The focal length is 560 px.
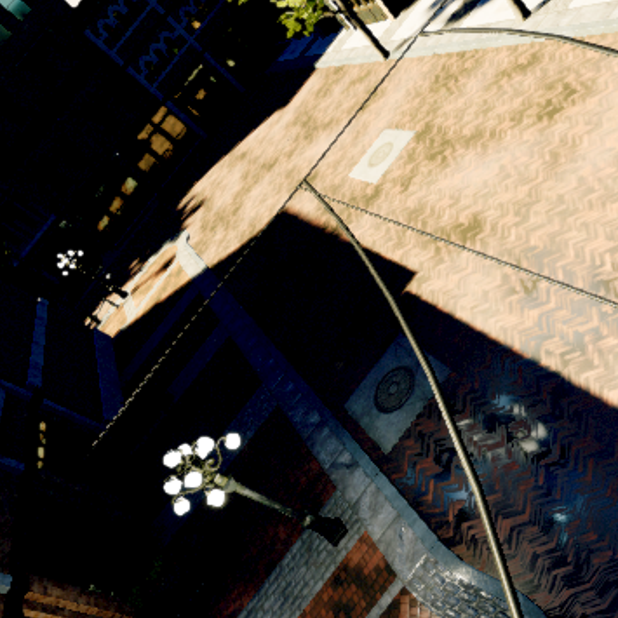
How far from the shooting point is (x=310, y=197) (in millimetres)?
20435

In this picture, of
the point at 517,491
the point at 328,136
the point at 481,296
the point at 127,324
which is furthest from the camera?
the point at 127,324

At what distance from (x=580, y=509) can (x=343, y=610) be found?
433cm

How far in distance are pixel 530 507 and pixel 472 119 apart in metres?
11.1

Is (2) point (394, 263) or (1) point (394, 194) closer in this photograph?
(2) point (394, 263)

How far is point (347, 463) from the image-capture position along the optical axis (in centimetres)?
1098

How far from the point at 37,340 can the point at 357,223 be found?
43.7 ft

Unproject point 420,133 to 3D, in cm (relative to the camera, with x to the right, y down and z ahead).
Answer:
(353, -534, 1697)

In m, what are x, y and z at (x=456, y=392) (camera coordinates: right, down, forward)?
(2.81, 1.58, 10.05)

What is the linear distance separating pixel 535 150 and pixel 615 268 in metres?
4.50

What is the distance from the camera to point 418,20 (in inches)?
873

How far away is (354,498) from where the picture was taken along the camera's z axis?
33.8 ft

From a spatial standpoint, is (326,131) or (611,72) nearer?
(611,72)

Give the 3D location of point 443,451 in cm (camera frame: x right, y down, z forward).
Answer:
(242, 254, 953)

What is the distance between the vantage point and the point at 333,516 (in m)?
10.5

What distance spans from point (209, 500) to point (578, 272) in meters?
7.23

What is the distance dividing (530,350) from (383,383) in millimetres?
3393

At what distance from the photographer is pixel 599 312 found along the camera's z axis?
342 inches

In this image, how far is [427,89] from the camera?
18351 millimetres

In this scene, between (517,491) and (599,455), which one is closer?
(599,455)

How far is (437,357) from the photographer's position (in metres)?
10.9

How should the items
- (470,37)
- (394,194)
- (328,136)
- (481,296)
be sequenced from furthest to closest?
(328,136), (470,37), (394,194), (481,296)

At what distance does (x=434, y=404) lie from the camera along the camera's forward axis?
1030 cm
